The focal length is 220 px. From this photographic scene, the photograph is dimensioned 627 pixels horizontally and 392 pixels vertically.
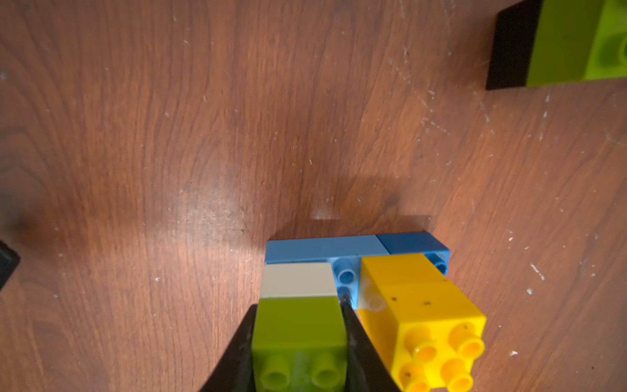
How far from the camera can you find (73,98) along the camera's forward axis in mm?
95

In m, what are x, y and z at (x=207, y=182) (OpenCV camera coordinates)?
(-0.050, -0.006, 0.111)

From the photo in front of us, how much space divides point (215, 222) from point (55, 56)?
90 mm

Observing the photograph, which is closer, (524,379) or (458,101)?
(458,101)

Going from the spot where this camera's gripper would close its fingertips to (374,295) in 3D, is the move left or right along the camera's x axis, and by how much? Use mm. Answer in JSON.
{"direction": "right", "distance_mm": 28}

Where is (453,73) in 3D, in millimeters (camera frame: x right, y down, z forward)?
(72, -56, 108)

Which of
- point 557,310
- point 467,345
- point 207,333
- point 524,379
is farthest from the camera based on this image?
point 524,379

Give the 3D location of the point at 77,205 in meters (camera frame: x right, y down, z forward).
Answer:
(-0.113, 0.005, 0.108)

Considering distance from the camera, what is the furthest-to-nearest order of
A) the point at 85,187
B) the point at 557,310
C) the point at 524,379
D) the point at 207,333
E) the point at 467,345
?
the point at 524,379 → the point at 557,310 → the point at 207,333 → the point at 85,187 → the point at 467,345

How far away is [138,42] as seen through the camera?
92mm

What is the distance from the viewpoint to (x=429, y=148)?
0.118m

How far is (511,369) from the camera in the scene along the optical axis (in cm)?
17.8

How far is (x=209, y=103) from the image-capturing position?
0.101 metres

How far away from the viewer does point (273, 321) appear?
7.5 centimetres

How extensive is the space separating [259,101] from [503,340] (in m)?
0.234

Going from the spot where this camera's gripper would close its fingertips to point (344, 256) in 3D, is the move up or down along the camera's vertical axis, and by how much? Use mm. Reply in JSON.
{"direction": "up", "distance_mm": 22}

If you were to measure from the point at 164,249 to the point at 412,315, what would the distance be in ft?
0.401

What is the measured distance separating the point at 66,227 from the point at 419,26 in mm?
194

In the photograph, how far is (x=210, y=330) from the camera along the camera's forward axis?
0.138 metres

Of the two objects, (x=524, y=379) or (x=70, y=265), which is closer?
(x=70, y=265)

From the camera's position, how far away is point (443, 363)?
80 millimetres

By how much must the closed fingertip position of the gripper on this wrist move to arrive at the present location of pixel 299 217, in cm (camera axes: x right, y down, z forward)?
(-0.5, -3.9, 2.7)

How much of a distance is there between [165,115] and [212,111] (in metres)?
0.021

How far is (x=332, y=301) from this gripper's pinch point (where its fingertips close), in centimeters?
2.0

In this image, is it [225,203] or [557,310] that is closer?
[225,203]

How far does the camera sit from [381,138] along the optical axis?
0.114 meters

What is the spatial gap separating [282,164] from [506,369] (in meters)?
0.237
